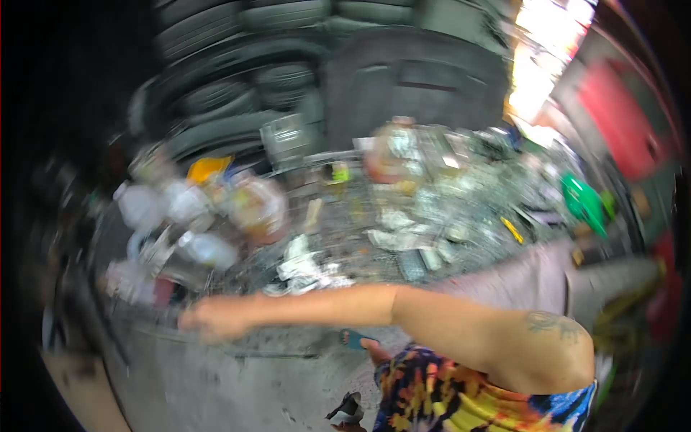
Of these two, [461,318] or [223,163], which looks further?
[223,163]

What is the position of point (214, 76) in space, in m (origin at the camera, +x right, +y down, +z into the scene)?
(-1.010, -1.048, 1.107)

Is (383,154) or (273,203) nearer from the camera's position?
(273,203)

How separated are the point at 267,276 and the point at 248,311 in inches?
17.10

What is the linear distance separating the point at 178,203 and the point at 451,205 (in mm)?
1024

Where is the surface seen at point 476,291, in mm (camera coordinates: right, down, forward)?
(967, 559, 1472)

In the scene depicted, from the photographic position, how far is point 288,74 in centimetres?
132.6

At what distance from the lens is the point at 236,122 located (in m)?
1.283

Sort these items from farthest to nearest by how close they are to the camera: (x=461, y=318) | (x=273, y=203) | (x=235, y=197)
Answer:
(x=273, y=203), (x=235, y=197), (x=461, y=318)

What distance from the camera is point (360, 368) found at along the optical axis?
120.3 centimetres

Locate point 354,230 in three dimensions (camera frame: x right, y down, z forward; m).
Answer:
(0.005, 0.036, 0.798)

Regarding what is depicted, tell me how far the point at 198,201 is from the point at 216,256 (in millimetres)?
197

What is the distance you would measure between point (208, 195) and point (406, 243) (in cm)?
70.1

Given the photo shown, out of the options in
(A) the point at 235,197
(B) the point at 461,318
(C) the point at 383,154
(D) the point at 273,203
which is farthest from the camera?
(C) the point at 383,154

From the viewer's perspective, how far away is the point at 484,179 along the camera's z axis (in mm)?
940

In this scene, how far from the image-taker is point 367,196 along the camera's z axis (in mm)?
873

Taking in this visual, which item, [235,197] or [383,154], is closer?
[235,197]

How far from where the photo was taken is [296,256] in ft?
2.194

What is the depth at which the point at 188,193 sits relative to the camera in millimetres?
558

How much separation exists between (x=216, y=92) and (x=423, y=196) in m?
1.659

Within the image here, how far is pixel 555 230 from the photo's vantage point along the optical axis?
0.808 m

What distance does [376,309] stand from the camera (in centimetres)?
29.8

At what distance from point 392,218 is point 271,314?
0.604 metres
